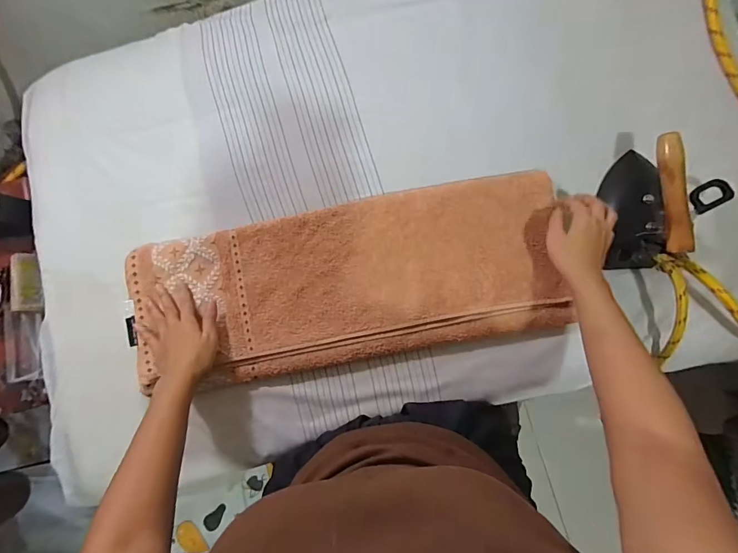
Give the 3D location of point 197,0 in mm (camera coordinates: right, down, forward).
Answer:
(-358, -576, 830)

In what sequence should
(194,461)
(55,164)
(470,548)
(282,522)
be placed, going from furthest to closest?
(55,164), (194,461), (282,522), (470,548)

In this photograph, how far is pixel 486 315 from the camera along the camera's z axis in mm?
621

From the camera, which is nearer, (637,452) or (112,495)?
(637,452)

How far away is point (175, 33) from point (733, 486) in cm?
142.1

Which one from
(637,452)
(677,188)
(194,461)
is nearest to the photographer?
(637,452)

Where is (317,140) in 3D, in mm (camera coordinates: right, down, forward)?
(-88, -231, 674)

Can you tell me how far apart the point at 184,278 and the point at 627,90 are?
784mm

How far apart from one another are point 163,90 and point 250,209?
0.819 ft

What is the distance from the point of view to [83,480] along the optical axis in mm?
635

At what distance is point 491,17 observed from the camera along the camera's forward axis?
0.68m

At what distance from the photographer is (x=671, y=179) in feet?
1.79

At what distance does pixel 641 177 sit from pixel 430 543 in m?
0.65

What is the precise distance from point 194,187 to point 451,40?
0.51m

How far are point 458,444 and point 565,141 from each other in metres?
0.53

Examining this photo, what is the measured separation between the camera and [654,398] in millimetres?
380

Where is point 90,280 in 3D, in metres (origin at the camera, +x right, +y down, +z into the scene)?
(-0.469, 0.007, 0.669)

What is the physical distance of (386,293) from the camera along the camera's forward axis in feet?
2.05

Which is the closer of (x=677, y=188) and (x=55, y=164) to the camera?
(x=677, y=188)

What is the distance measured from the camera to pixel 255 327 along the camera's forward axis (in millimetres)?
627

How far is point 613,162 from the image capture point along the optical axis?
2.158ft

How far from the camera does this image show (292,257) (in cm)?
64.3
